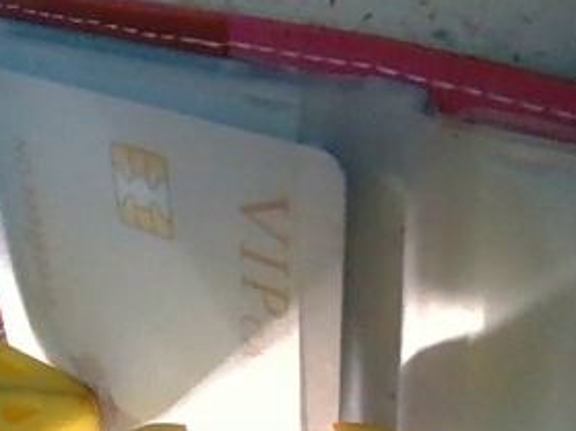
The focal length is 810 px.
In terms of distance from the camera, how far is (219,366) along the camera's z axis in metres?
0.103

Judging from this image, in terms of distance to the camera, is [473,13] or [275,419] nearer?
[473,13]

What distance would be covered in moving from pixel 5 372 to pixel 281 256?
51 millimetres

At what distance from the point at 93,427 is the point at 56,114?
4.8 centimetres

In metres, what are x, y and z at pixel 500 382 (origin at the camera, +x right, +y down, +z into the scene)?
(0.021, 0.017, 0.084)

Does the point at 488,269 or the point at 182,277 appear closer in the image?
the point at 488,269

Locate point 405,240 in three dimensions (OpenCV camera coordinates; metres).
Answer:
(0.012, 0.002, 0.082)

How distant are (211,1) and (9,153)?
0.039 m

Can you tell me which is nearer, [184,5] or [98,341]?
[184,5]

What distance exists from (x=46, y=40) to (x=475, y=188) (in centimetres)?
5.7

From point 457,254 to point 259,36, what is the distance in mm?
31

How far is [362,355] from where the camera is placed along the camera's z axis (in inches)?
3.57

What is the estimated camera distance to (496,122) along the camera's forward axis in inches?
2.92

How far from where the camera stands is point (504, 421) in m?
0.086

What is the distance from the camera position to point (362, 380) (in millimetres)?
93

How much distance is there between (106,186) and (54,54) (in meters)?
0.018

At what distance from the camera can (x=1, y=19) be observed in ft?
0.351

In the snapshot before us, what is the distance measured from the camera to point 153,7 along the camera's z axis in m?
0.095

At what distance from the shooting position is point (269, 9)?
0.086 meters

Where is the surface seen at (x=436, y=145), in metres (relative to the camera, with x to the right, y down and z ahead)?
(0.014, -0.007, 0.077)

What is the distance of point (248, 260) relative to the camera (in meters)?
0.092
